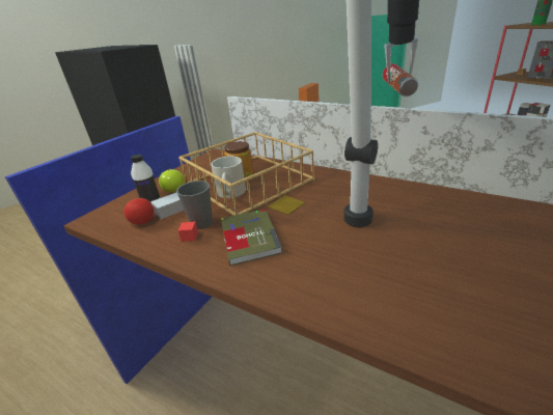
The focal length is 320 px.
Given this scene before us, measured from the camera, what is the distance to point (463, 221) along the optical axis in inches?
29.90

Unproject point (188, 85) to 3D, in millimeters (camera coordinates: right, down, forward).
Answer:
(-686, -956, 2508)

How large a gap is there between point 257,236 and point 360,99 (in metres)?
0.381

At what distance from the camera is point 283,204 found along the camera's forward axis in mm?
902

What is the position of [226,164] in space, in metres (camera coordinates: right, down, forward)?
(-0.155, -0.136, 1.006)

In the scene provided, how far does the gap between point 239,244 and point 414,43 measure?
692mm

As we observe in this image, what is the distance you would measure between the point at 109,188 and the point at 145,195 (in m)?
0.337

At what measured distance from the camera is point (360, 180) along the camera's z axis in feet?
2.374

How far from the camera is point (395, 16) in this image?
751mm

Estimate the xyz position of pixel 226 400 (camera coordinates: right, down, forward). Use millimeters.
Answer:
(-204, 802, 1346)

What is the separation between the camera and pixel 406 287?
599 mm

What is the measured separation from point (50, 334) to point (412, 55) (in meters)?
2.095

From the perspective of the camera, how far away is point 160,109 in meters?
2.290

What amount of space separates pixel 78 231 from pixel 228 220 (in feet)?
1.355

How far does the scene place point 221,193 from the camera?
3.183 feet

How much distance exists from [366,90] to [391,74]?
1.140 feet

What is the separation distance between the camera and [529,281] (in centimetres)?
58.0

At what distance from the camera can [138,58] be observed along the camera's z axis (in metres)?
2.074
